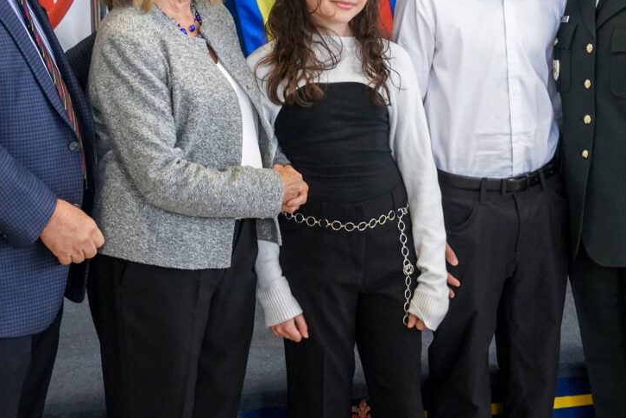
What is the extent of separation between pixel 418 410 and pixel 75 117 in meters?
0.86

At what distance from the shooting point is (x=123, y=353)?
2.58 m

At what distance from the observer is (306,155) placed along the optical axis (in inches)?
106

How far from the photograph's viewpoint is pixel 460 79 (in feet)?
9.21

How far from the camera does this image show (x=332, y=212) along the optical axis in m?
2.67

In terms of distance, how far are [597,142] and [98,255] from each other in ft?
3.20

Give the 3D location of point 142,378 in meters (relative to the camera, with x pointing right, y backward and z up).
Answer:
(-0.30, -2.57, -0.29)

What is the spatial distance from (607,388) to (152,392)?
98 cm

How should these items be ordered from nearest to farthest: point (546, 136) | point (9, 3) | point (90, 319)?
point (9, 3)
point (546, 136)
point (90, 319)

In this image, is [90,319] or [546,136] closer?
[546,136]

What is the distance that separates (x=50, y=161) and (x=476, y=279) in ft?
2.83

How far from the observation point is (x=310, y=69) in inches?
104

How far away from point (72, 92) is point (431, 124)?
726 millimetres

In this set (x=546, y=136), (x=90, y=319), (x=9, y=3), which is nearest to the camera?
(x=9, y=3)

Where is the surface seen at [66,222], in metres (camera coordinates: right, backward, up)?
(-0.40, -2.41, -0.02)

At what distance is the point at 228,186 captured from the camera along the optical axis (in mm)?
2496

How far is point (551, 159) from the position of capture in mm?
2886

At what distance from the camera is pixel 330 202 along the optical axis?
2.67 meters

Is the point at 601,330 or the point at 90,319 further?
the point at 90,319

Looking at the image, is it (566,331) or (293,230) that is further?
(566,331)

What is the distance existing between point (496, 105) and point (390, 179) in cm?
28

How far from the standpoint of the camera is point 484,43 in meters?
2.79

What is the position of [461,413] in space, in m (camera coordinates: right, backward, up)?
(0.29, -2.88, -0.40)
